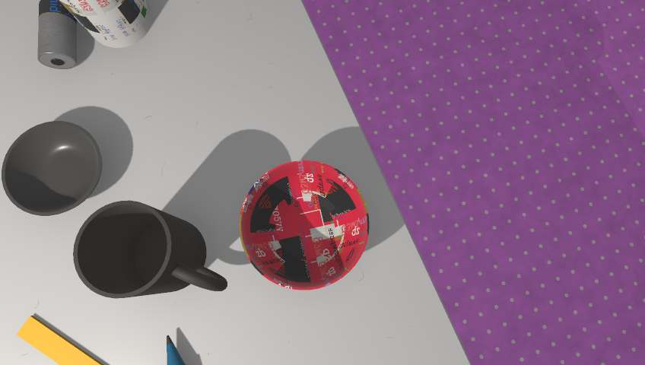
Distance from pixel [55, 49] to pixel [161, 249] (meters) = 0.220
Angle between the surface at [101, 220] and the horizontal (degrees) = 90
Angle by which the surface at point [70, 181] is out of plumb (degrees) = 90
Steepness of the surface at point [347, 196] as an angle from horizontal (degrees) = 67
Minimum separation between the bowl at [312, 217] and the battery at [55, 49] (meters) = 0.235
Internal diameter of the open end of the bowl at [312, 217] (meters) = 0.105
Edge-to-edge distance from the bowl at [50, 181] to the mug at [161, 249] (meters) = 0.050
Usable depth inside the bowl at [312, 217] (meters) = 0.054
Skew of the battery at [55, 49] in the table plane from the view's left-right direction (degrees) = 83
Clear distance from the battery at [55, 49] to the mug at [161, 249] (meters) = 0.184
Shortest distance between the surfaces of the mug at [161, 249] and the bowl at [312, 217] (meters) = 0.025
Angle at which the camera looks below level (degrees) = 78
